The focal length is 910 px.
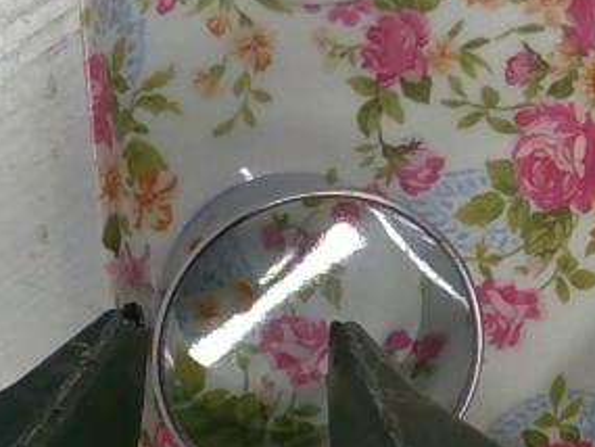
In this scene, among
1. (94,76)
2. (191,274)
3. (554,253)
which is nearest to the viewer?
(94,76)

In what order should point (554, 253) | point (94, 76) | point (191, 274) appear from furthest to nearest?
point (554, 253) → point (191, 274) → point (94, 76)

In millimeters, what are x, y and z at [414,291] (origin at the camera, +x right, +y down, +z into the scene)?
(28, 17, 221)

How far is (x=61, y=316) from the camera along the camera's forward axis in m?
0.213

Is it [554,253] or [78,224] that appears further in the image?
[554,253]

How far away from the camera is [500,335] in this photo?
23.5 centimetres

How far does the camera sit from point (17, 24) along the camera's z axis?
199 millimetres

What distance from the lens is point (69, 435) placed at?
0.316ft

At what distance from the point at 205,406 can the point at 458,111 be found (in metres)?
0.094

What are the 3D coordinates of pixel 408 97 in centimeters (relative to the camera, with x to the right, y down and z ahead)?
(2.6, -3.0, 21.8)

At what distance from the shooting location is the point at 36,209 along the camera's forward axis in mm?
207

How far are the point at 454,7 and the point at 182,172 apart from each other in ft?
0.247

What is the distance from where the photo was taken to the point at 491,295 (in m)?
0.232

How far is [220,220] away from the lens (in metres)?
0.209

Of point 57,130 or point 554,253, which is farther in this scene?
point 554,253

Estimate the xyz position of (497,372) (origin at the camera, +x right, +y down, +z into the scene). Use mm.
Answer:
(52, 39, 237)

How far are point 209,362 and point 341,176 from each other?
0.180 ft

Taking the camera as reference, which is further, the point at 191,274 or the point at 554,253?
the point at 554,253

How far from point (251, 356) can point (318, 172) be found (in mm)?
47

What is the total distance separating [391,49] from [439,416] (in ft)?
0.430

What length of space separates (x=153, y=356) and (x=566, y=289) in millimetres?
108

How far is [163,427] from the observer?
0.721 ft

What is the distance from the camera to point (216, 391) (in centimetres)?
22.0
